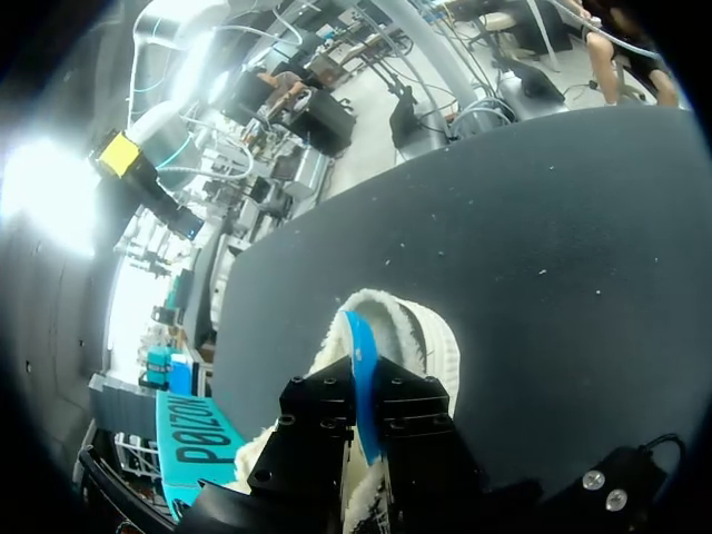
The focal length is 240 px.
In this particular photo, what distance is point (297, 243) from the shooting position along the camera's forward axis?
319 millimetres

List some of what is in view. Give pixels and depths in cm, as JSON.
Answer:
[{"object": "blue insole", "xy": [356, 352], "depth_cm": 10.0}]

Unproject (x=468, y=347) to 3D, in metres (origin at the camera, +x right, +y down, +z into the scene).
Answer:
(0.065, 0.045, 0.128)

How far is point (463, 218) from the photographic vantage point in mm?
157

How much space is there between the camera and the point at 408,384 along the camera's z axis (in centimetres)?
8.2

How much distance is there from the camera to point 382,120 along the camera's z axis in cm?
169.0

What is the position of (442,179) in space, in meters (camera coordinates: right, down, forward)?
(0.067, -0.080, 0.180)

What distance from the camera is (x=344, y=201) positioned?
27.0 centimetres

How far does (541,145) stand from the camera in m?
0.120

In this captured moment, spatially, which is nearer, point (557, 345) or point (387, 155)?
point (557, 345)

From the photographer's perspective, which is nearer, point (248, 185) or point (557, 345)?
point (557, 345)

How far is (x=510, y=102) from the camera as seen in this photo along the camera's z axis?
579 millimetres

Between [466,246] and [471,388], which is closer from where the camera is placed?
[471,388]

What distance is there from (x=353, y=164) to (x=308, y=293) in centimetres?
173.1

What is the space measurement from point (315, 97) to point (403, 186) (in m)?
2.084

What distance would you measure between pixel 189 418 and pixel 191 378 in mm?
877

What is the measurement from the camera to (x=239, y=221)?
2754 mm

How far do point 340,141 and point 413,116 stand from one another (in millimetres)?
1221
